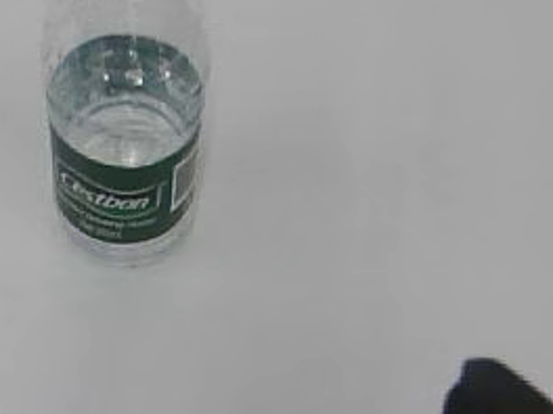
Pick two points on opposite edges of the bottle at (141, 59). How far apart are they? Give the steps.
Physical span ≈ 5.4 cm
Opposite edges: (45, 68), (205, 54)
Span in the image = √((205 − 45)² + (68 − 54)²) = 161 px
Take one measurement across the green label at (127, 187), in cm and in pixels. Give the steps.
Physical span ≈ 5.2 cm
Opposite edges: (55, 185), (194, 189)
Span in the image = √((194 − 55)² + (189 − 185)²) = 139 px
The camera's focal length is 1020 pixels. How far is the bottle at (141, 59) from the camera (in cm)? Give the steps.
Distance from the camera = focal length × physical span ÷ span in the image = 1020 × 5.4 ÷ 161 = 34.2 cm
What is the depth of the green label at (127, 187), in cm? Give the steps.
Distance from the camera = focal length × physical span ÷ span in the image = 1020 × 5.2 ÷ 139 = 38.2 cm
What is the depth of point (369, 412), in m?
0.391
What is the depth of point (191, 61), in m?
0.344
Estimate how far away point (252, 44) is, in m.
0.497
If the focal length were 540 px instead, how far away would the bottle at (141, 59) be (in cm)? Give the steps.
Distance from the camera = focal length × physical span ÷ span in the image = 540 × 5.4 ÷ 161 = 18.1 cm
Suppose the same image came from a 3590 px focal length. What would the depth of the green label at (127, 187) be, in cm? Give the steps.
Distance from the camera = focal length × physical span ÷ span in the image = 3590 × 5.2 ÷ 139 = 134.3 cm
